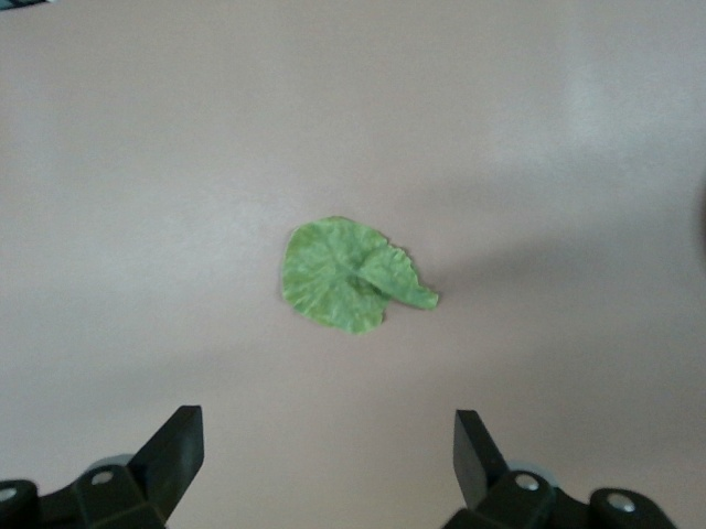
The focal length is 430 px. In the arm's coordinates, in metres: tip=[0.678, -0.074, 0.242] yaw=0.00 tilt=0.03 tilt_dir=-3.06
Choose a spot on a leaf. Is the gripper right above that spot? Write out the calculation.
Leaf: pixel (342, 269)
Spot straight below the gripper: (353, 313)
Offset right in the picture ≈ -0.009 m
Offset up in the picture ≈ 0.041 m
Picture right, in the arm's axes = (cos(yaw), sin(yaw)) = (cos(0.00), sin(0.00)) = (1.000, 0.000)
Picture up, in the arm's axes = (-sin(yaw), cos(yaw)) = (0.000, 1.000)
Move = offset right × picture right + offset up × picture up = -0.009 × (1.000, 0.000) + 0.041 × (0.000, 1.000) = (-0.009, 0.041) m
Goal = tip + move = (0.678, -0.074) + (-0.009, 0.041) = (0.669, -0.033) m
Distance to move = √((-0.009)² + 0.041²) = 0.042 m
Lined up (within 0.02 m)? 0.042 ≥ 0.02, so no
